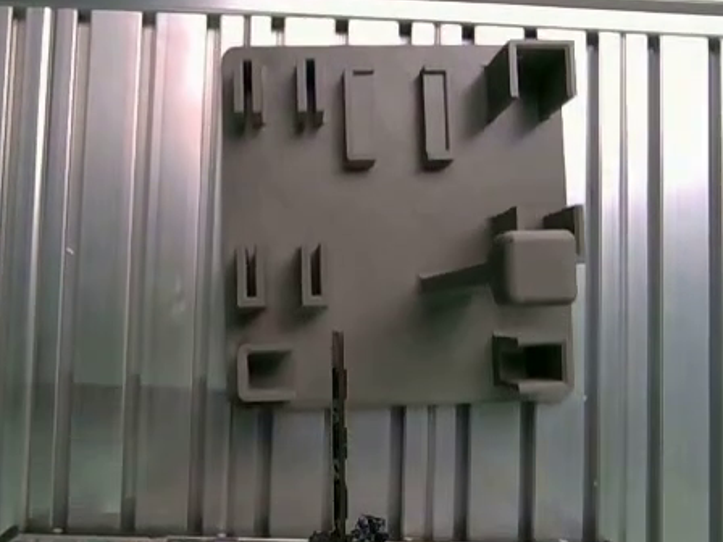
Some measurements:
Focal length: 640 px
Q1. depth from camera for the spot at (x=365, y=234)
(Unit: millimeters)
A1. 383 mm

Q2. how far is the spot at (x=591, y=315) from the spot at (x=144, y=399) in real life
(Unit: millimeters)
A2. 274 mm

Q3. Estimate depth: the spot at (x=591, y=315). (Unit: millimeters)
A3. 403 mm

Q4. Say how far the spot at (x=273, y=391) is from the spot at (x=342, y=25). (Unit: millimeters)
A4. 229 mm

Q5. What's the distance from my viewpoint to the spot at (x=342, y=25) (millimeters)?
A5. 403 mm

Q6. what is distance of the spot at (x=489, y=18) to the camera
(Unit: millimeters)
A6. 412 mm

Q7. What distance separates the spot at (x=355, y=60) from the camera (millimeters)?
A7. 391 mm

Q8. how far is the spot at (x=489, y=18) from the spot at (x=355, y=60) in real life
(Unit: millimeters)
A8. 91 mm

